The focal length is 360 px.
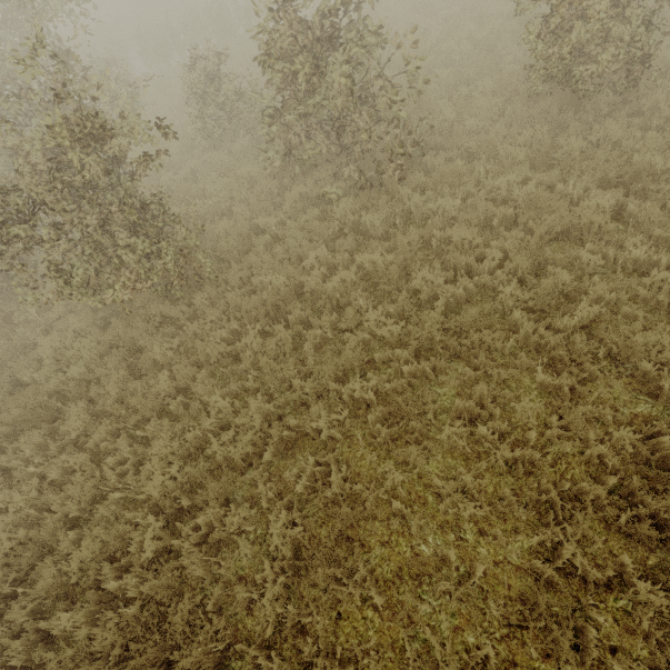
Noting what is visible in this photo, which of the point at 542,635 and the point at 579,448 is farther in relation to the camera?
the point at 579,448

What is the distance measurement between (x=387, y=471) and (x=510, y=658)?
82.3 inches

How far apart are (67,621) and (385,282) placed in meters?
6.44

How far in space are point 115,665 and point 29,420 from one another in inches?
171

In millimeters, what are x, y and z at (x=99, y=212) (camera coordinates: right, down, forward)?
(-3778, -1957, 5823)

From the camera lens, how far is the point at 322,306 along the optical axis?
6.65 metres

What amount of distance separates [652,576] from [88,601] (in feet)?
20.4

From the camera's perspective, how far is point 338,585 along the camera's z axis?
3903 millimetres

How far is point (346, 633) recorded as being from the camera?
373 centimetres

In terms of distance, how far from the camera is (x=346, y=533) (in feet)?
14.1

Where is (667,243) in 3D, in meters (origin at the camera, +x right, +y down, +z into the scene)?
(5.12, -1.40, 5.43)

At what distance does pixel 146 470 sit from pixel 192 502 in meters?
0.85

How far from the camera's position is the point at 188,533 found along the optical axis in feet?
14.5

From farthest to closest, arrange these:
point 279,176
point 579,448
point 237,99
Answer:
point 237,99, point 279,176, point 579,448

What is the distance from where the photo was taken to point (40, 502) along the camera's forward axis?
18.1 ft

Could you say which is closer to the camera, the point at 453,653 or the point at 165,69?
the point at 453,653

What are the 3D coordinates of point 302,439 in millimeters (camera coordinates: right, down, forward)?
(-466, 1535, 5179)

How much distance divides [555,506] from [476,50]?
40.1 ft

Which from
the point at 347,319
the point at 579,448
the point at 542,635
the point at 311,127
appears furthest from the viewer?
the point at 311,127

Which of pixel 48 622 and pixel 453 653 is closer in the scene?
pixel 453 653

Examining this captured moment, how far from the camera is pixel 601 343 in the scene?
4.75 meters

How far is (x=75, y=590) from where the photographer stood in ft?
15.6

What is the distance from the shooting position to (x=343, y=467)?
14.4ft
